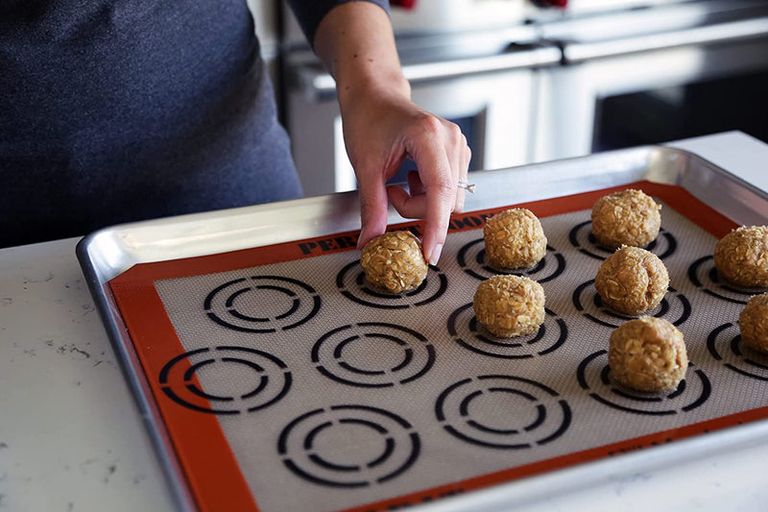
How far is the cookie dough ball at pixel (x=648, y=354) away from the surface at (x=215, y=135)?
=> 39.5 centimetres
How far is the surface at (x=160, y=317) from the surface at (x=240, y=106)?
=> 26.3 centimetres
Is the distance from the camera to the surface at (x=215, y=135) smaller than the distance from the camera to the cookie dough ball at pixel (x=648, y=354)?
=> No
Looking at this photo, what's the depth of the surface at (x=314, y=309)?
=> 75.6 centimetres
